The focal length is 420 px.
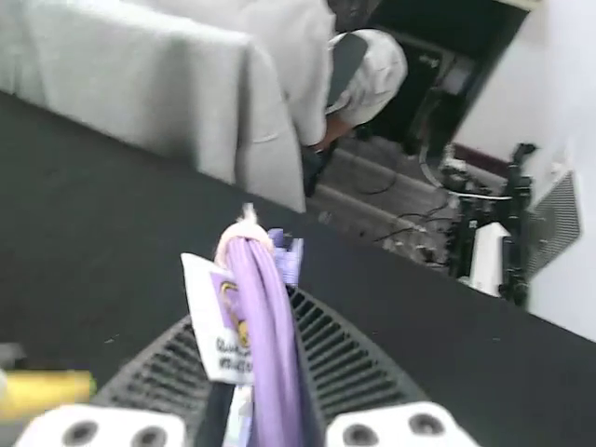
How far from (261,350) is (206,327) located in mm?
15

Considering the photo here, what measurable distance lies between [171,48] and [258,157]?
16.9cm

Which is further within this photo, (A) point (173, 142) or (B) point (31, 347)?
(A) point (173, 142)

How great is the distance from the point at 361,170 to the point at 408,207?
228 millimetres

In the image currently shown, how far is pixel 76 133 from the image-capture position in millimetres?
513

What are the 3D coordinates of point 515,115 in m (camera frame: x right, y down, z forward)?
(0.823, -0.388, 1.562)

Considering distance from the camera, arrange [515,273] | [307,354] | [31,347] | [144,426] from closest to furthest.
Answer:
[144,426], [307,354], [31,347], [515,273]

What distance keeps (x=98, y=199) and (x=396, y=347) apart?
346mm

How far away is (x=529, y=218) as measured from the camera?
134.0cm

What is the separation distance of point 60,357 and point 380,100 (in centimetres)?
97.7

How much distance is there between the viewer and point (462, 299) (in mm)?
448

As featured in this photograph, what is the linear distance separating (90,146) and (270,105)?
0.731 ft

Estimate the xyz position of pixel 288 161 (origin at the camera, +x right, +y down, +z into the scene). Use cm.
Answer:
(-0.6, -8.3, 60.0)

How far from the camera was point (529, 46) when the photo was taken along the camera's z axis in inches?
56.04

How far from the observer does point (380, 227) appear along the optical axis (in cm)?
145.5

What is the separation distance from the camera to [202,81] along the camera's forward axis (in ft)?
1.65

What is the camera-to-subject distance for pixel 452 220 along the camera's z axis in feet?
4.90

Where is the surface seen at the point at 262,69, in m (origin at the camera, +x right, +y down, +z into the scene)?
(-0.037, -0.181, 0.508)

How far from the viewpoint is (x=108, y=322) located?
381 millimetres

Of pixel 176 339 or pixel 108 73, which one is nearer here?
pixel 176 339

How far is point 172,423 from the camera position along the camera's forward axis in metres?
0.07

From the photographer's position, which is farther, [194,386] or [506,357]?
[506,357]

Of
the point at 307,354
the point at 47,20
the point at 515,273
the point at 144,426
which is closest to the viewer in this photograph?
the point at 144,426
